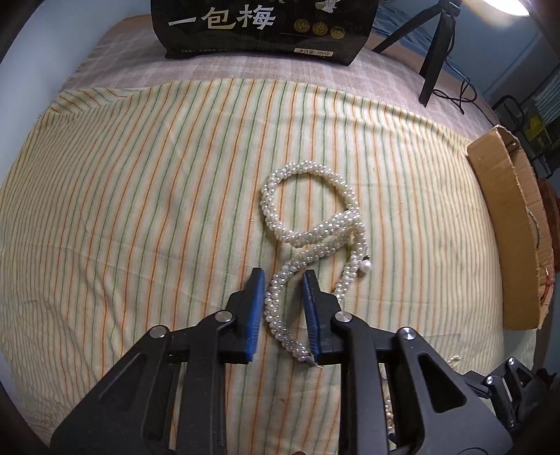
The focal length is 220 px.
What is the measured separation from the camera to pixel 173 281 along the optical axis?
0.113 meters

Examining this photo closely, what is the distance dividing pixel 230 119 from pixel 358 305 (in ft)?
0.530

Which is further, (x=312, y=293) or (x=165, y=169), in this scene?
(x=165, y=169)

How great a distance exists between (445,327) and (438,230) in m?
0.086

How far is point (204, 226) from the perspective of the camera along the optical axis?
0.413 ft

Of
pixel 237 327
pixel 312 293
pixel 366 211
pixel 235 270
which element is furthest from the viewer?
pixel 366 211

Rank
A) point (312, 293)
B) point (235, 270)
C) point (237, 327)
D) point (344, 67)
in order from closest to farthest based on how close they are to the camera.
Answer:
point (237, 327) → point (312, 293) → point (235, 270) → point (344, 67)

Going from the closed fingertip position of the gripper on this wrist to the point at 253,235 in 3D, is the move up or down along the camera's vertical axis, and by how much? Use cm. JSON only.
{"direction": "up", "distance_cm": 2.7}

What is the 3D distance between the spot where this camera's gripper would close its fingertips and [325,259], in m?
0.030

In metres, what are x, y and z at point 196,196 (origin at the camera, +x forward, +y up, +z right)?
(0.130, 0.016, -0.054)

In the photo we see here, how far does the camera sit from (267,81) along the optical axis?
0.557 ft

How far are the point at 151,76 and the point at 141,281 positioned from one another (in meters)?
0.204

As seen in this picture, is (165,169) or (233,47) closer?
(165,169)

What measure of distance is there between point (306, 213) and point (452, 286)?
0.489ft

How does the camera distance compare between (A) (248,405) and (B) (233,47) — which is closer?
(A) (248,405)

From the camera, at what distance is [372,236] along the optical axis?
142 mm

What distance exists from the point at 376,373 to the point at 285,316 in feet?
0.248

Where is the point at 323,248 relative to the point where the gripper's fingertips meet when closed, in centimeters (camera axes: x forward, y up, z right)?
(0.1, 1.8, 2.7)

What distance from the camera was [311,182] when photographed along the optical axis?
14.7cm

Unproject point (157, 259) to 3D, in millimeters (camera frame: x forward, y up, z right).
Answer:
(115, -23, -75)

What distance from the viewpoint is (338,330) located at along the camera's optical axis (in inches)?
2.84

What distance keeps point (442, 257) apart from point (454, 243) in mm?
24

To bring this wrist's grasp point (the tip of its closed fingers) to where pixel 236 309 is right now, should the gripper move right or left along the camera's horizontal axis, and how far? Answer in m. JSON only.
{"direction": "left", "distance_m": 0.018}

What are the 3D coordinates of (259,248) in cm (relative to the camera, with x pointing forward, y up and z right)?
(12.8, -1.6, -1.2)

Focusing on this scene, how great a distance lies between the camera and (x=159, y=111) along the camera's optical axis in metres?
0.143

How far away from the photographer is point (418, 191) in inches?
6.30

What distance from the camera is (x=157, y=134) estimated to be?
0.137 m
